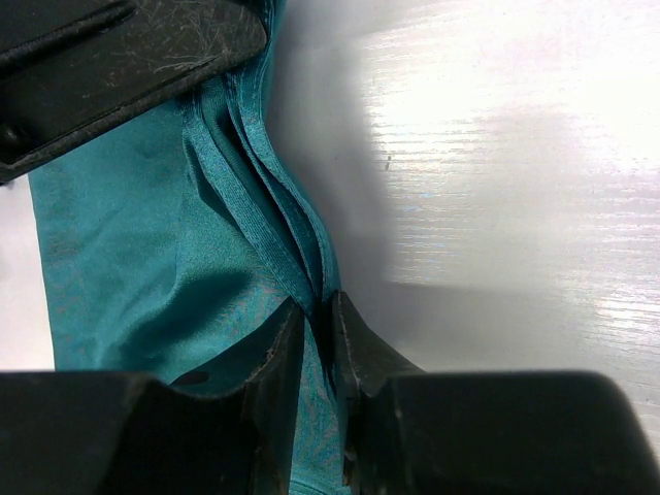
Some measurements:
Measured from the camera, the point at 231,113 is 145 millimetres away.
Looking through the camera, the point at 286,129 is about 160 millimetres away.
From the viewpoint of this photo, the point at 91,103 is 113 millimetres away.
Going straight from the point at 286,129 to the point at 91,103 covers 68 millimetres.
By my estimate, the point at 236,274 is 174 millimetres from the camera.
Looking through the camera, the point at 186,63 is about 119 millimetres away.
Measured from the camera, the point at 474,307 is 141 millimetres away.
